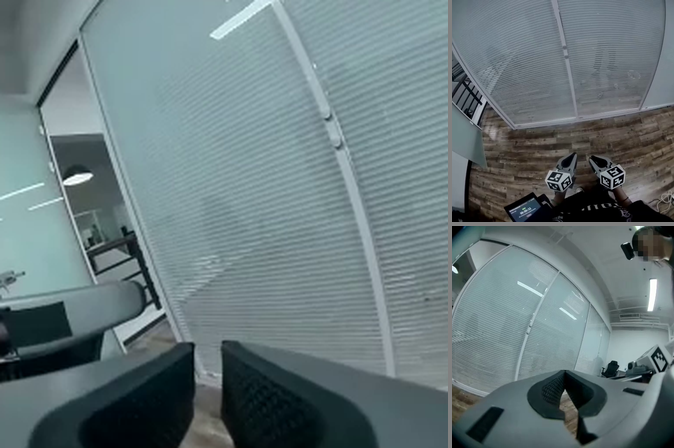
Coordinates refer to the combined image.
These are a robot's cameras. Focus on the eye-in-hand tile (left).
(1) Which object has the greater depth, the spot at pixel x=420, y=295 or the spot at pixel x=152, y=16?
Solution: the spot at pixel x=152, y=16
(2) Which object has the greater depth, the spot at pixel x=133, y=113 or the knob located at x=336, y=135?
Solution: the spot at pixel x=133, y=113
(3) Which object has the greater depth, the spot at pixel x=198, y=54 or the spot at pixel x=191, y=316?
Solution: the spot at pixel x=191, y=316
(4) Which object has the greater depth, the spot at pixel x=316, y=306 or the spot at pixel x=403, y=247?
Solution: the spot at pixel x=316, y=306
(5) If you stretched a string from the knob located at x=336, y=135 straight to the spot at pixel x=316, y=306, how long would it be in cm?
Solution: approximately 65.3 cm
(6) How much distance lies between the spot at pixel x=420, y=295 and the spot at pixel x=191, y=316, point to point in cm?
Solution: approximately 110.9 cm
